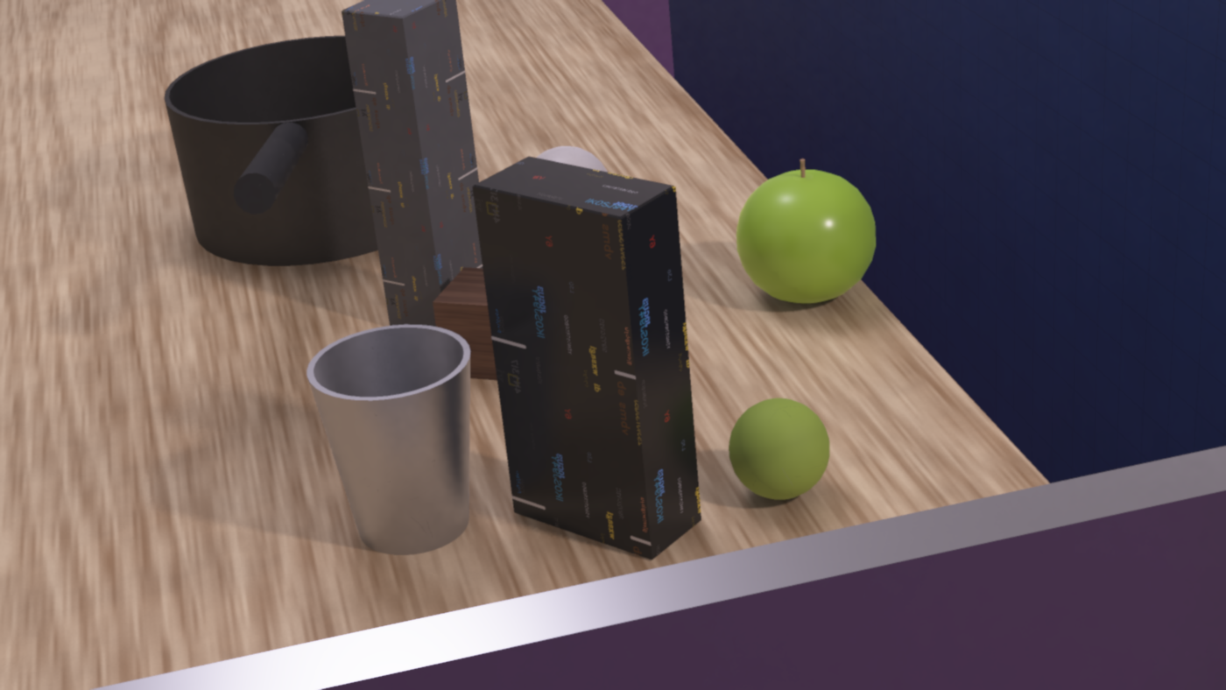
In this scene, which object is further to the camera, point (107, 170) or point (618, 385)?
point (107, 170)

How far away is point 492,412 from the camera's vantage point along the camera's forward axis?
3.296 feet

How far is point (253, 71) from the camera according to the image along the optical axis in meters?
1.301

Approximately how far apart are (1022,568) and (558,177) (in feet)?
1.279

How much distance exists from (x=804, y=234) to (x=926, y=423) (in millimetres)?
143

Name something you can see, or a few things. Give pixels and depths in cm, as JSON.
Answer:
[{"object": "pot", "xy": [323, 146], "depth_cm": 116.6}]

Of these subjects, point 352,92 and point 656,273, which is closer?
point 656,273

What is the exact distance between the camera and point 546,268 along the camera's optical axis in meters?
0.830

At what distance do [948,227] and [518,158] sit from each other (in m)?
0.633

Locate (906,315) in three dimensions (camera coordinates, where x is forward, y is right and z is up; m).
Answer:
(1.997, 0.305, 0.030)

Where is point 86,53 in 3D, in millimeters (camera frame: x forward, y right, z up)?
(1646, -451, 249)

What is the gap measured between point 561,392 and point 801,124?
1.419m

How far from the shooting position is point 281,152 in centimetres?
106.4

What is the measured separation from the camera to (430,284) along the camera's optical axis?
3.523 feet

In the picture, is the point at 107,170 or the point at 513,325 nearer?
the point at 513,325

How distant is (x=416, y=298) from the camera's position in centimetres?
108.5

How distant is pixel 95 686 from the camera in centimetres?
81.7

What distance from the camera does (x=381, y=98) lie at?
1034 mm
